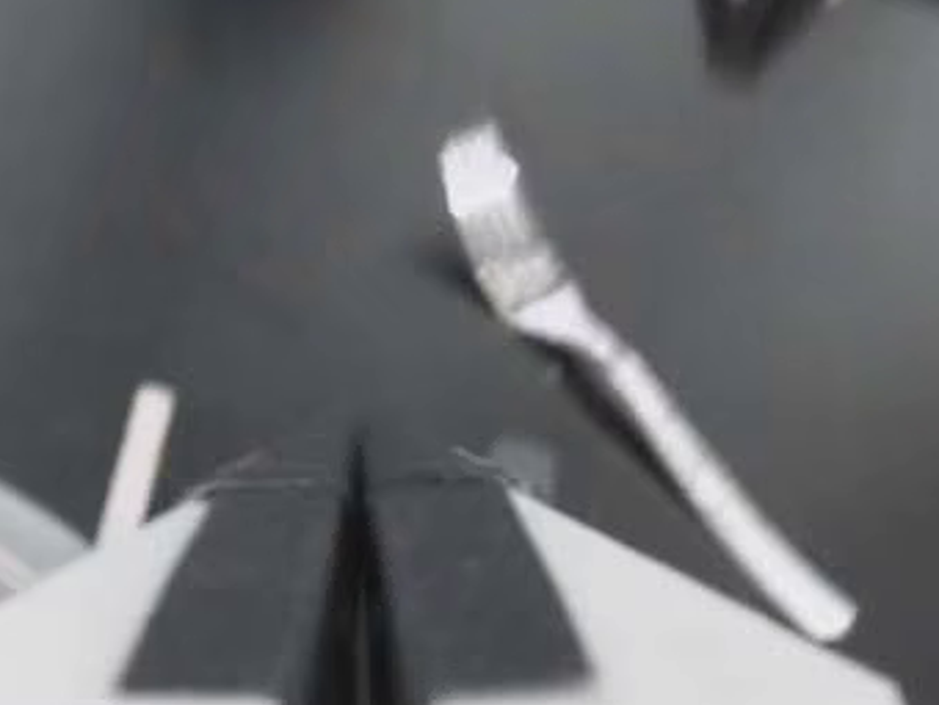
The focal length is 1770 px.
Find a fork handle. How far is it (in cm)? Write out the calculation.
Pixel: (777, 568)
Edges: (591, 345), (841, 637)
Apparent span = √((841 − 591)² + (637 − 345)²) = 384 px
Actual span ≈ 9.3 cm
Distance = focal length × actual span / apparent span = 1770 × 9.3 / 384 = 42.9 cm
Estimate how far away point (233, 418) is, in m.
0.398
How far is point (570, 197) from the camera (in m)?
0.472
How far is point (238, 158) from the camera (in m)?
0.443
